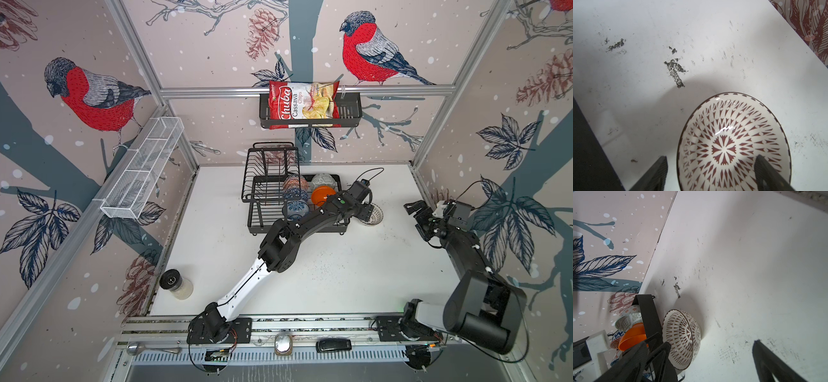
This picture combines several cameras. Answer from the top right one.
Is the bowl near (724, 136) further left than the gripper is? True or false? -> false
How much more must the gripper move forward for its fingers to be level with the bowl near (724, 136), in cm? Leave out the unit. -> 5.6
